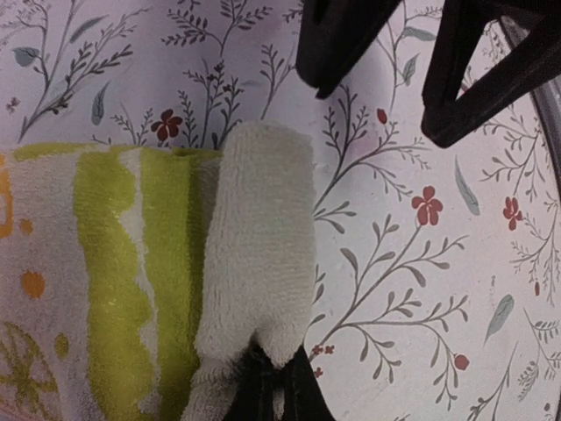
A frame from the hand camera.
Compute the depth of the surface at 203,172 in camera coordinates. Answer: 9.8 centimeters.
Camera-to-surface at 230,160 range? Answer: 8.0 centimeters.
What depth does the camera see the surface at 489,100 at? Answer: 7.1 centimeters.
